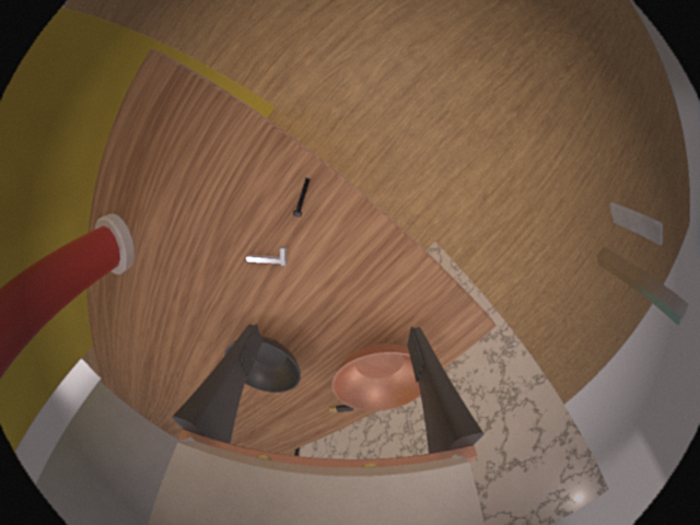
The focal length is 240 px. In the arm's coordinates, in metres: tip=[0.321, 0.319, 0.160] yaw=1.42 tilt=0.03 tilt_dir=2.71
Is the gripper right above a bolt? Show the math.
Bolt: pixel (301, 198)
Where the gripper would land: (340, 255)
Error right in the picture ≈ -0.037 m
Error up in the picture ≈ 0.061 m
Picture right, in the arm's axes = (cos(yaw), sin(yaw)) = (cos(1.42), sin(1.42)) = (0.150, 0.989)
Picture up, in the arm's axes = (-sin(yaw), cos(yaw)) = (-0.989, 0.150)
Move = error right × picture right + error up × picture up = -0.037 × (0.150, 0.989) + 0.061 × (-0.989, 0.150) = (-0.066, -0.027) m
Goal = tip + move = (0.321, 0.319) + (-0.066, -0.027) = (0.255, 0.292) m
Distance to move = √((-0.066)² + (-0.027)²) = 0.071 m
Lined up (within 0.02 m)? 0.071 ≥ 0.02, so no
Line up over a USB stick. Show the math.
USB stick: pixel (340, 408)
Where the gripper would land: (340, 255)
Error right in the picture ≈ -0.007 m
Error up in the picture ≈ -0.276 m
Picture right, in the arm's axes = (cos(yaw), sin(yaw)) = (cos(1.42), sin(1.42)) = (0.150, 0.989)
Picture up, in the arm's axes = (-sin(yaw), cos(yaw)) = (-0.989, 0.150)
Move = error right × picture right + error up × picture up = -0.007 × (0.150, 0.989) + (-0.276) × (-0.989, 0.150) = (0.272, -0.048) m
Goal = tip + move = (0.321, 0.319) + (0.272, -0.048) = (0.593, 0.271) m
Distance to move = √(0.272² + (-0.048)²) = 0.276 m
Already lined up (within 0.02 m)? 0.276 ≥ 0.02, so no
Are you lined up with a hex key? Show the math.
Hex key: pixel (270, 258)
Where the gripper would land: (340, 255)
Error right in the picture ≈ -0.074 m
Error up in the picture ≈ -0.001 m
Picture right, in the arm's axes = (cos(yaw), sin(yaw)) = (cos(1.42), sin(1.42)) = (0.150, 0.989)
Picture up, in the arm's axes = (-sin(yaw), cos(yaw)) = (-0.989, 0.150)
Move = error right × picture right + error up × picture up = -0.074 × (0.150, 0.989) + (-0.001) × (-0.989, 0.150) = (-0.010, -0.073) m
Goal = tip + move = (0.321, 0.319) + (-0.010, -0.073) = (0.311, 0.246) m
Distance to move = √((-0.010)² + (-0.073)²) = 0.074 m
Lined up (within 0.02 m)? 0.074 ≥ 0.02, so no
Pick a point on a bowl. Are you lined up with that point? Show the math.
Bowl: pixel (376, 378)
Where the gripper would land: (340, 255)
Error right in the picture ≈ 0.049 m
Error up in the picture ≈ -0.194 m
Picture right, in the arm's axes = (cos(yaw), sin(yaw)) = (cos(1.42), sin(1.42)) = (0.150, 0.989)
Picture up, in the arm's axes = (-sin(yaw), cos(yaw)) = (-0.989, 0.150)
Move = error right × picture right + error up × picture up = 0.049 × (0.150, 0.989) + (-0.194) × (-0.989, 0.150) = (0.199, 0.019) m
Goal = tip + move = (0.321, 0.319) + (0.199, 0.019) = (0.520, 0.338) m
Distance to move = √(0.199² + 0.019²) = 0.200 m
Lined up (within 0.02 m)? 0.200 ≥ 0.02, so no
